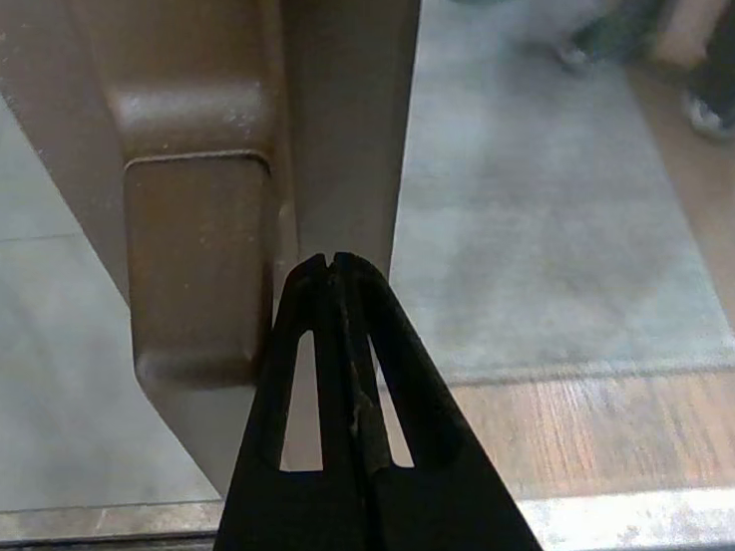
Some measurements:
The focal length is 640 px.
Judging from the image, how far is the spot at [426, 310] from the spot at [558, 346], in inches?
About 10.0 inches
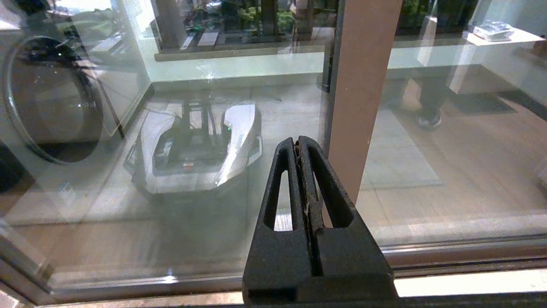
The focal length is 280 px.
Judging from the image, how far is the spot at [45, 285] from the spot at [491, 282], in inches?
About 60.7 inches
